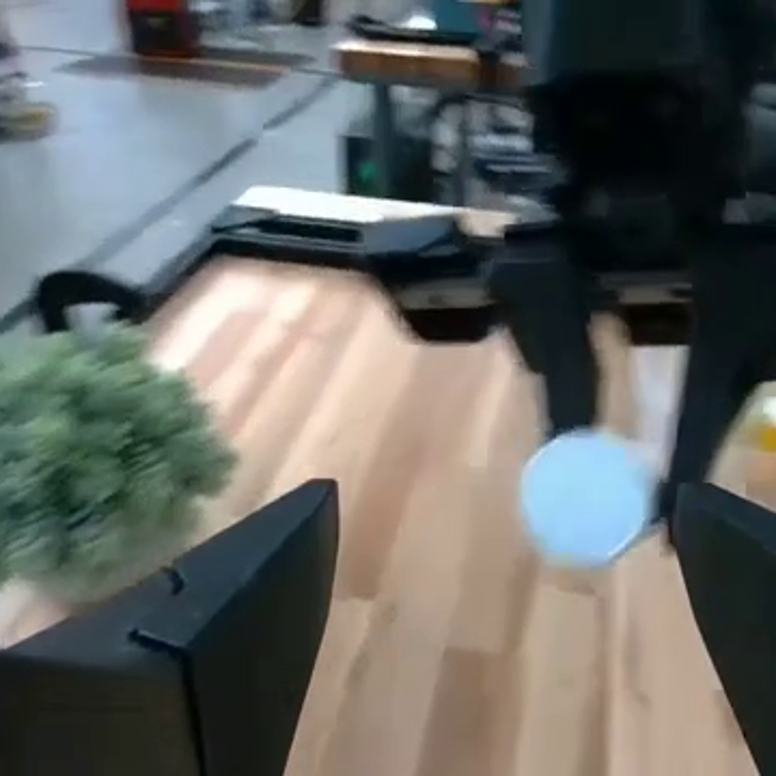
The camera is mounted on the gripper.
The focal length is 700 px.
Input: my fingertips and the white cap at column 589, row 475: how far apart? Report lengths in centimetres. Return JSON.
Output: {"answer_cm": 4.7}
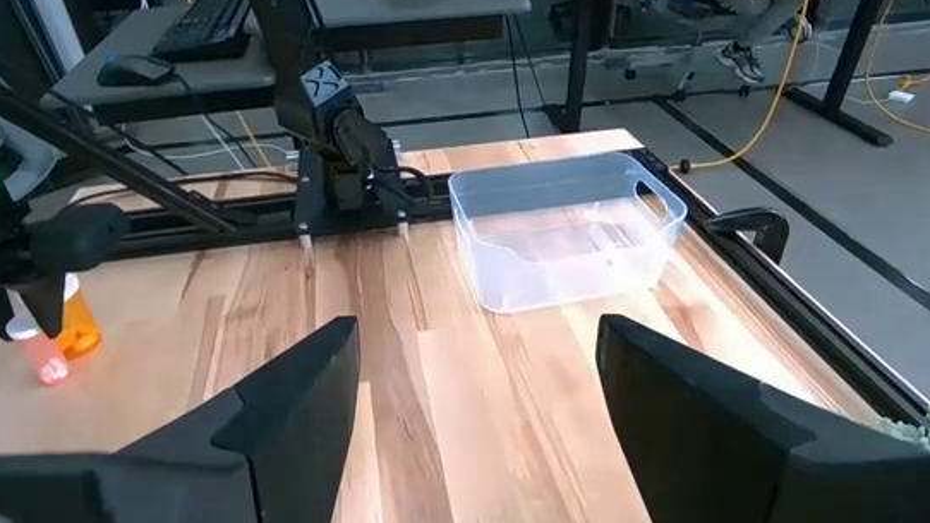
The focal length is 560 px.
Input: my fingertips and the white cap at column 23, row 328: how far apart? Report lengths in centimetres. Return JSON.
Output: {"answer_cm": 44.3}
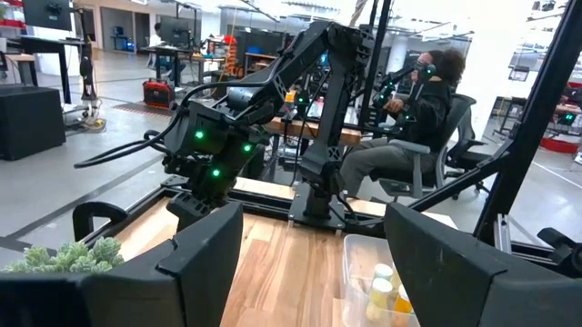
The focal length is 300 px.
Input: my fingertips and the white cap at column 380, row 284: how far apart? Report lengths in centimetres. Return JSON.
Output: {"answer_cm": 36.4}
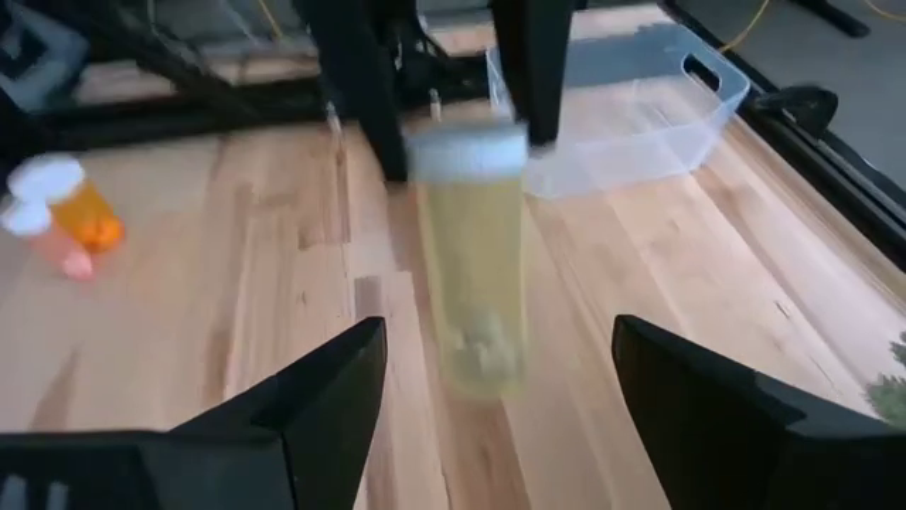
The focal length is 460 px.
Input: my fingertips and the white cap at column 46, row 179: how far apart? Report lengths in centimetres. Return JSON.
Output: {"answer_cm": 39.7}
